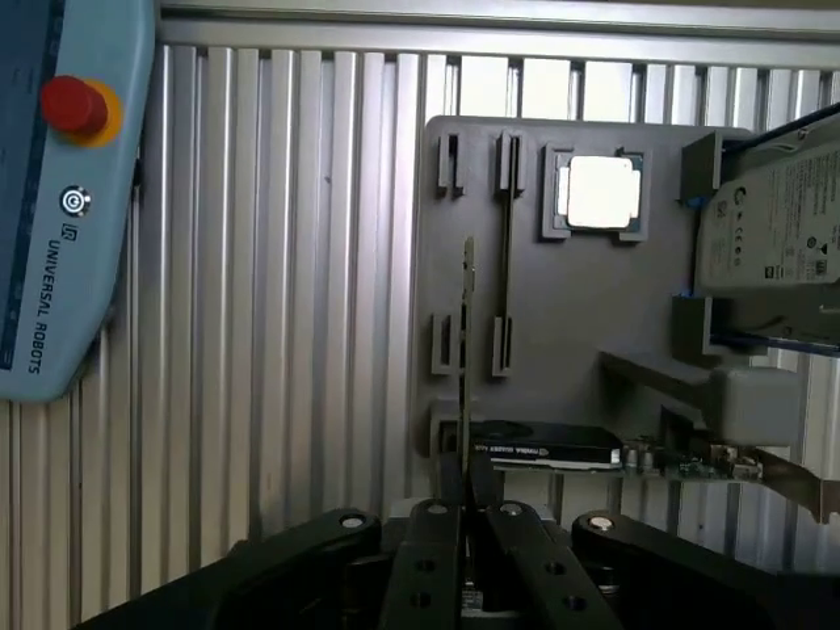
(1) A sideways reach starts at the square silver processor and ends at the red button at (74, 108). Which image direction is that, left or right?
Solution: Left
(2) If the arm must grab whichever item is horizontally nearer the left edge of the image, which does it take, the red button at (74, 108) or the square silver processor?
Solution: The red button
